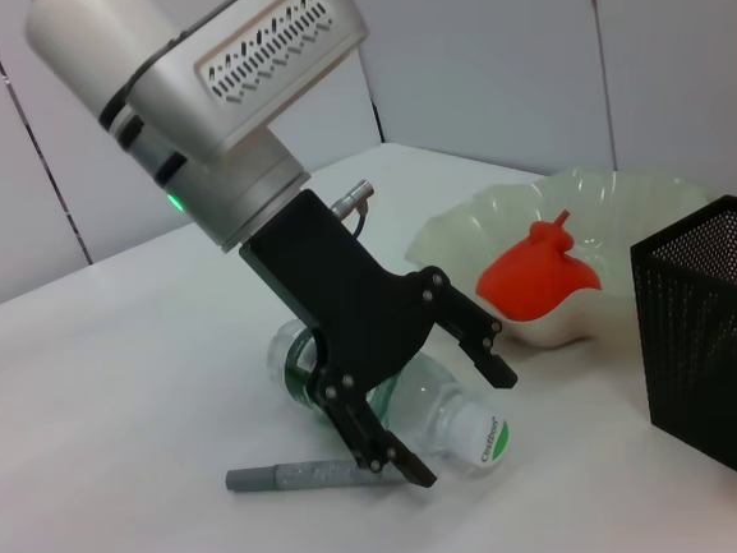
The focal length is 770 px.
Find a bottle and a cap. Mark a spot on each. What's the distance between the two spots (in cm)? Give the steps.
Bottle: at (422, 404), depth ≈ 42.3 cm
Cap: at (478, 431), depth ≈ 39.5 cm
Difference in the image plane ≈ 2.9 cm
Depth difference = 42.3 − 39.5 = 2.8 cm
Distance = √(difference in the image plane² + depth difference²) = √(2.9² + 2.8²) = 4.0 cm
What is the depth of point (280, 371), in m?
0.495
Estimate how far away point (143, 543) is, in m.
0.442
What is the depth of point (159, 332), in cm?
68.2
